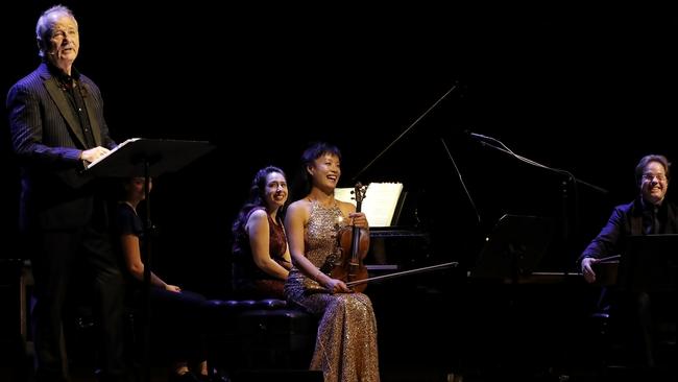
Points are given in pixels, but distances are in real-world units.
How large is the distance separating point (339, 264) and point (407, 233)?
2408 millimetres

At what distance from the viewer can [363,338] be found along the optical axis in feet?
31.7

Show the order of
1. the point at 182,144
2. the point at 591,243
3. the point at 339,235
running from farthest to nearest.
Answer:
the point at 591,243, the point at 339,235, the point at 182,144

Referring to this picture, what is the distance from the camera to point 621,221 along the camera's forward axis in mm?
11781

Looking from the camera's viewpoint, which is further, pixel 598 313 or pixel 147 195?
pixel 598 313

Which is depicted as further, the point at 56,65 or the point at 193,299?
the point at 193,299

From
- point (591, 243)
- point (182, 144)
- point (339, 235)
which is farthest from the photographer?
point (591, 243)

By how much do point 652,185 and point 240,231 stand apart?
266cm

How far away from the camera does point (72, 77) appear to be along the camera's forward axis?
26.0ft

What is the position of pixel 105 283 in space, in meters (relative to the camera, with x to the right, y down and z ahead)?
(-1.00, 0.40, 7.79)

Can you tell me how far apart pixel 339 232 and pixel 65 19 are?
9.00 feet

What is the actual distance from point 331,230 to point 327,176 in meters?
0.31

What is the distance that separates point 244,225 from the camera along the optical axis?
11.6m

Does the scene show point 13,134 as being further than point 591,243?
No

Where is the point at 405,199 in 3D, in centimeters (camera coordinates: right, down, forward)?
(48, 6, 1308)

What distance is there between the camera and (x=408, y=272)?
9992 mm

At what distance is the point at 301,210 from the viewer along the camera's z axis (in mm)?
10250

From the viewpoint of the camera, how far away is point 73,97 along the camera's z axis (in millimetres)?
7867

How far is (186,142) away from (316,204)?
2931mm

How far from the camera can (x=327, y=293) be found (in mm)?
9977

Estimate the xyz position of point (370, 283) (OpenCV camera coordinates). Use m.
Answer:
(0.21, 0.61, 11.93)

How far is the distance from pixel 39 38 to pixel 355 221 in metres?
2.70

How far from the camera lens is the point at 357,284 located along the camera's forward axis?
9.86 metres
